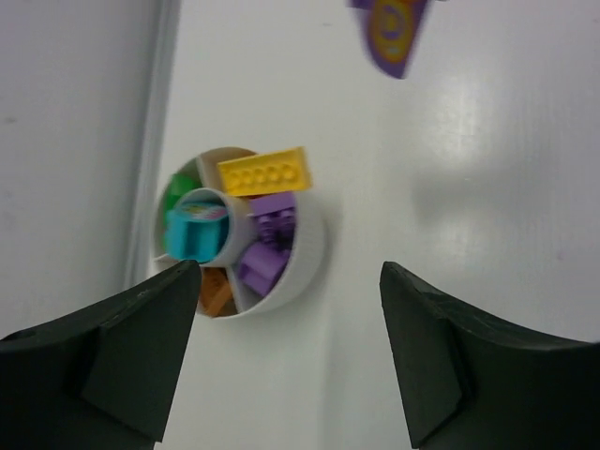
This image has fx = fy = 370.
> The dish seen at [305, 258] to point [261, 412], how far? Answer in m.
0.187 metres.
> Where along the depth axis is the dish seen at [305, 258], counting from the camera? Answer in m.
0.304 metres.
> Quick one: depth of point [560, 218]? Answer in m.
0.298 metres.
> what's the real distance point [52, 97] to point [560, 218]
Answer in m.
0.531 metres.
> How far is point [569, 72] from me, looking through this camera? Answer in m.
0.307 metres.
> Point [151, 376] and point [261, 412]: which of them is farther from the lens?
Point [261, 412].
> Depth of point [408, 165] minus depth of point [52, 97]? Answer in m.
-0.064 metres.
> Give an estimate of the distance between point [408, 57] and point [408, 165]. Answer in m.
0.239 metres.
